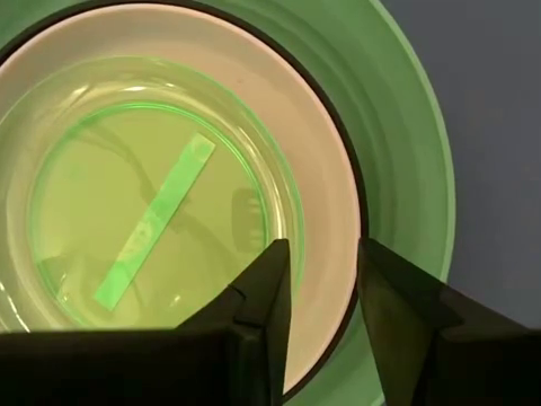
The photo places the white plate located at [327, 169] at a depth of 14.7 cm.
The segment joining point [429, 312] and the light green plate located at [405, 113] has a length of 9.5 cm.
Between the light green plate located at [405, 113] and point [495, 111], the lens is nearest to the light green plate located at [405, 113].
Out of the translucent green plate located at [151, 214] and point [450, 292], closest to the camera is point [450, 292].
Point [132, 203] has a depth from the camera of 17.1 cm.
The distance between the lens and point [391, 305] is 7.9 cm.
From the camera, point [443, 245] is more distant than point [429, 312] by 7.2 cm.
Measured from the camera, point [245, 256] is 16.5 cm away.
